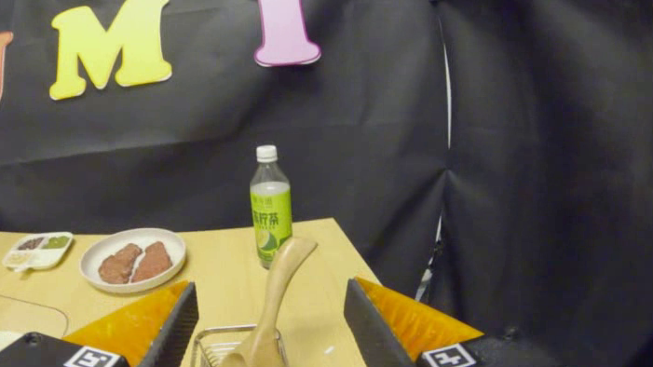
What's the depth of the surface at (115, 296) in this frame? Roughly is fine. 35 cm
Tell me the distance from the camera to the surface at (366, 128). Roughly is fine. 79 cm
Work out how far the surface at (390, 87) is from the camera's viewpoint. Roughly is fine. 78 cm
